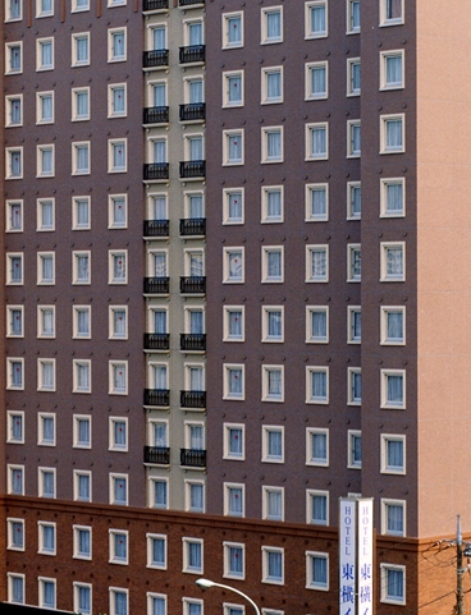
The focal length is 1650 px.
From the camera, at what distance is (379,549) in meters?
71.9

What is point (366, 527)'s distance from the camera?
7000 cm

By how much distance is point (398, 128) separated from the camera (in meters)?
71.4

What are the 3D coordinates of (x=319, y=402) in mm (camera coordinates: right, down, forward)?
(3788, 4266, 75082)

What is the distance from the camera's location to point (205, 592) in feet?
259

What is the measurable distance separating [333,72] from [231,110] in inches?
243

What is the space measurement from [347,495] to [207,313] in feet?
38.0

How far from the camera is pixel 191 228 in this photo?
7967 cm

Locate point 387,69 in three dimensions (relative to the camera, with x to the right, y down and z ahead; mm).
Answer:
(6627, -10387, 71729)

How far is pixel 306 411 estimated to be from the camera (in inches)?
2972

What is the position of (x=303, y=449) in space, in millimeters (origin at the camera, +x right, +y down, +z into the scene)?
(3104, 6423, 75467)

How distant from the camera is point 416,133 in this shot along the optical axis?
232 feet

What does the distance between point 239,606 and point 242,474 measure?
6033mm

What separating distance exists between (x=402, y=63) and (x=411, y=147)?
12.2 ft

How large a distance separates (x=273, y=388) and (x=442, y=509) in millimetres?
10003

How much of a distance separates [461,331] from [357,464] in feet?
24.5

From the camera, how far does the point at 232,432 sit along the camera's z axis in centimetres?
7832

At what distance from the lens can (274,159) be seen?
251ft
